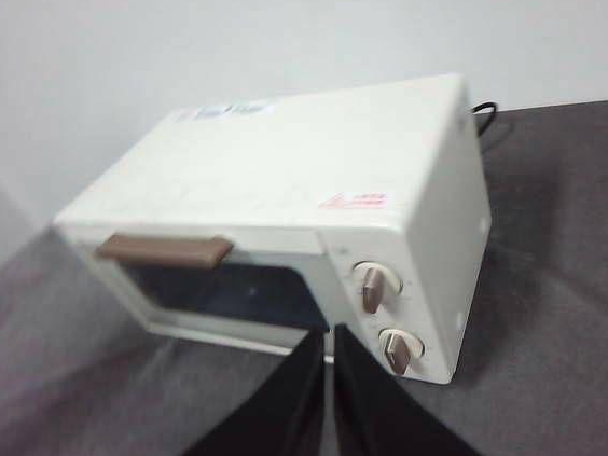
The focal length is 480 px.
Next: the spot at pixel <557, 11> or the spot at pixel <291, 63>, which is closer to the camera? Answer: The spot at pixel <557, 11> is closest.
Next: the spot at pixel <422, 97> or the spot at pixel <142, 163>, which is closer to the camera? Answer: The spot at pixel <422, 97> is closest.
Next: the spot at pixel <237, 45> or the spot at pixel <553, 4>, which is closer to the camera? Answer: The spot at pixel <553, 4> is closest.
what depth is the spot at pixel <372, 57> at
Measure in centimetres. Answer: The depth is 73.5 cm.
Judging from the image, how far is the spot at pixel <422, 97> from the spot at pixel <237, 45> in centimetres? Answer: The distance is about 47.4 cm.
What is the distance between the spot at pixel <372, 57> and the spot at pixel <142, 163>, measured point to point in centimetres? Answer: About 40.1 cm.
